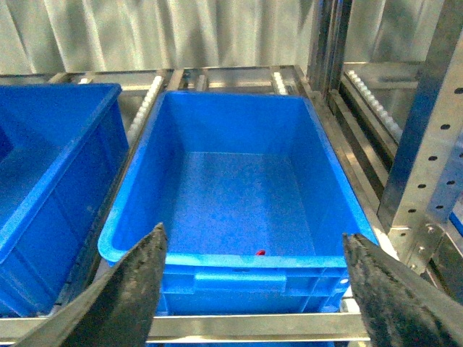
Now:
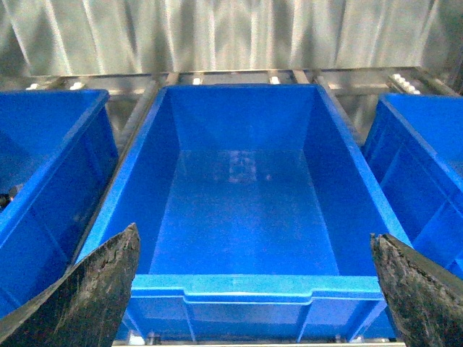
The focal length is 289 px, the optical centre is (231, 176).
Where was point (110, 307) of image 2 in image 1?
on the gripper
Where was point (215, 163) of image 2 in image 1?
[214, 166]
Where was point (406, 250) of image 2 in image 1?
on the gripper
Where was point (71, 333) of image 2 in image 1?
on the gripper
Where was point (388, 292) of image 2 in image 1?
on the gripper
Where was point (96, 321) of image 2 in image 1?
on the gripper
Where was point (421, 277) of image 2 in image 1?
on the gripper
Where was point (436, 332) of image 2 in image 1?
on the gripper
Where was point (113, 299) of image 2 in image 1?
on the gripper
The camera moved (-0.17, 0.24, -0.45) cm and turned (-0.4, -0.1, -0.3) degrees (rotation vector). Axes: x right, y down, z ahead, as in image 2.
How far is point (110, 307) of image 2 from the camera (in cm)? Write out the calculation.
Same point in image 1: it moves with the camera, so can't triangulate
Depth by eye ≈ 8.2 cm
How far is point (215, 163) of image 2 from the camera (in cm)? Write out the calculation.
Same point in image 1: (214, 166)
Lens distortion: small
With the camera's turn undone = (214, 166) rotated by (0.4, 0.1, 0.3) degrees = (215, 164)
Disparity in y = 164 - 163 = 1 px, too small to triangulate
Depth by eye ≈ 73.2 cm
